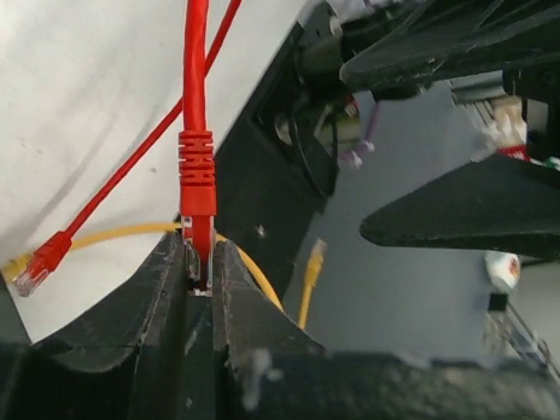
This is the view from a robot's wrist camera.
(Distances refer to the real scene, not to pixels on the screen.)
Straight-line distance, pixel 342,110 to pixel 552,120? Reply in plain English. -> The direct distance between pixel 342,110 and pixel 552,120 works out to 0.383 metres.
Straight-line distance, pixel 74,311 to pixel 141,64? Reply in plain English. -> The direct distance between pixel 74,311 and pixel 141,64 works out to 0.194 metres.
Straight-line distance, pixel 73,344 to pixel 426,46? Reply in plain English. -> The direct distance between pixel 73,344 and pixel 426,46 works out to 0.130 metres.
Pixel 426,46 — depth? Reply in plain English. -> Seen from the camera, pixel 426,46 lies at a depth of 0.157 metres.
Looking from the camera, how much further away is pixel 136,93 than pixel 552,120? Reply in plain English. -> Pixel 136,93 is farther from the camera than pixel 552,120 by 0.181 metres.
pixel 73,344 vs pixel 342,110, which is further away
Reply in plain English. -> Comparing pixel 73,344 with pixel 342,110, the object at greater depth is pixel 342,110.
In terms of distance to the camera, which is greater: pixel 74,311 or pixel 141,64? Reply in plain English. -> Of pixel 74,311 and pixel 141,64, the more remote from the camera is pixel 141,64.
